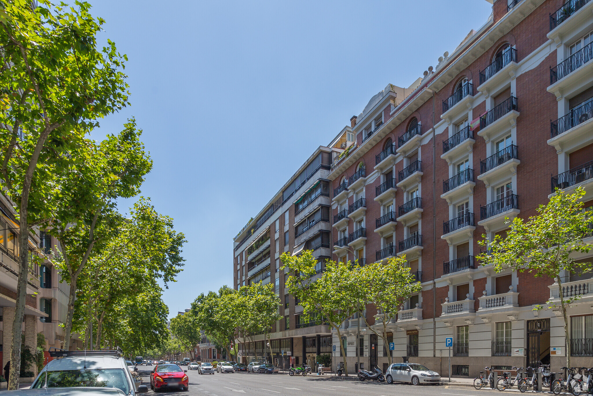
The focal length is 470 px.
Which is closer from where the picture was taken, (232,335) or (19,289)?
(19,289)

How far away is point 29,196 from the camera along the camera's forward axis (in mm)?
13430

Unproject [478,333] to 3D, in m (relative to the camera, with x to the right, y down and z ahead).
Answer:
(11.23, 8.35, 29.34)

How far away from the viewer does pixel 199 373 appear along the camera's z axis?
5419 centimetres

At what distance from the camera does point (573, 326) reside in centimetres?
2323

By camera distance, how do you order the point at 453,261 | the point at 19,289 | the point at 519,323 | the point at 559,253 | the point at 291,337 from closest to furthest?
the point at 19,289
the point at 559,253
the point at 519,323
the point at 453,261
the point at 291,337

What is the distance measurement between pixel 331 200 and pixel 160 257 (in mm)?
30002

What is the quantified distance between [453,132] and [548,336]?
589 inches

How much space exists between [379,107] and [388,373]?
24634mm

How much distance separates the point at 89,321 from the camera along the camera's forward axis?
103ft

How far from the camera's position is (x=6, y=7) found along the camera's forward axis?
31.0 feet

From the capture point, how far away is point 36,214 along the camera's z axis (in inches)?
541

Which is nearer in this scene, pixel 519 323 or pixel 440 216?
pixel 519 323

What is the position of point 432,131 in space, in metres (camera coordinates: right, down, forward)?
(10.47, -5.12, 36.53)

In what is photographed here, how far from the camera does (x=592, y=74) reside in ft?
76.7

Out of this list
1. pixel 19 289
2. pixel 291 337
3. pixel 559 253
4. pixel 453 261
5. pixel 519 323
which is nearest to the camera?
pixel 19 289

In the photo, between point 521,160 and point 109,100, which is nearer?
point 109,100

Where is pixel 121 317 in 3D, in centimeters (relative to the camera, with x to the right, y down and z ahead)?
(-1782, 1218, 4841)

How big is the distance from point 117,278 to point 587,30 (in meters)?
28.1

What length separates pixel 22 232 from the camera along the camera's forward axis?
1248 cm

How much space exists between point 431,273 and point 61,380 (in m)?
30.4

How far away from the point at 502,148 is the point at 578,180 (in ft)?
21.3

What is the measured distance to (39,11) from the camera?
1002 cm
